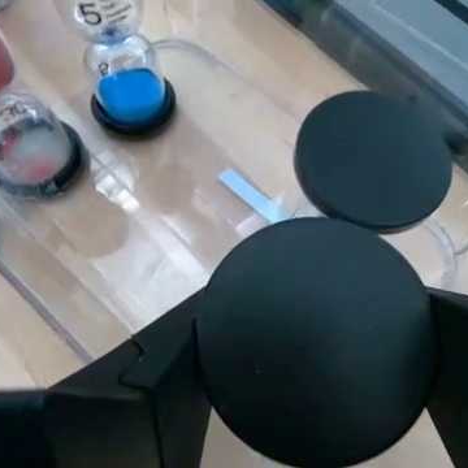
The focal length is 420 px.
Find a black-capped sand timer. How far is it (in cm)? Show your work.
Position in the image: (134, 96)
Opposite edges: (87, 73), (153, 51)
Span in the image = sqrt((153 - 87)^2 + (73 - 51)^2) = 70 px
True span: about 3.5 cm
Depth = focal length * true span / span in the image = 420 * 3.5 / 70 = 21.0 cm
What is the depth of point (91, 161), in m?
0.23
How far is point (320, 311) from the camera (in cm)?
7.9
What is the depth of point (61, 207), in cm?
21.9
